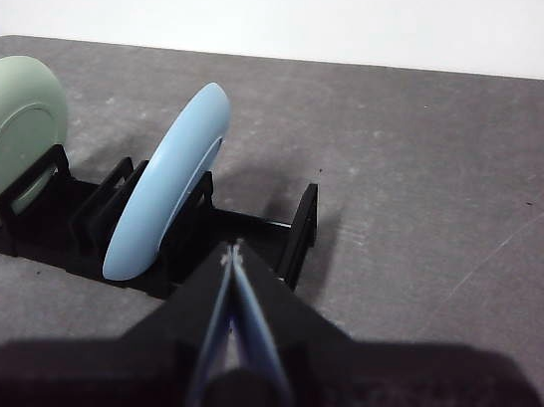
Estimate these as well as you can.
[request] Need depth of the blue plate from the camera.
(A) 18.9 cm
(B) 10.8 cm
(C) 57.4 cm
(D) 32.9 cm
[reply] (D)
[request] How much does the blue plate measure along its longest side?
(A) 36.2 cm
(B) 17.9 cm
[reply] (B)
